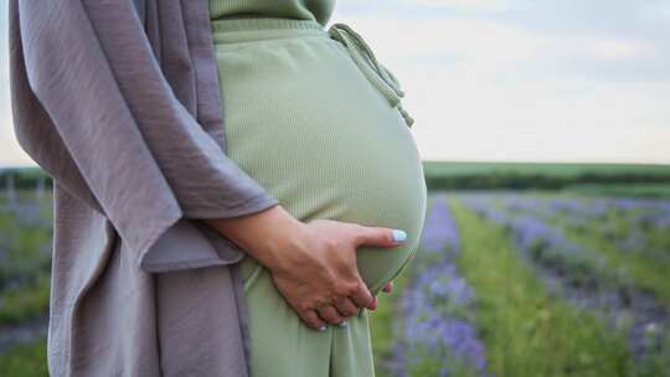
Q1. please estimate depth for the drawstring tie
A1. about 5.0 ft

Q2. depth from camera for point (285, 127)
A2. about 4.4 ft

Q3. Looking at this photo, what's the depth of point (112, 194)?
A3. about 4.0 ft

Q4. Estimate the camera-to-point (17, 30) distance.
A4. about 4.3 ft

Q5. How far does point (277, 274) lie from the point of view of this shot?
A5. about 4.2 ft

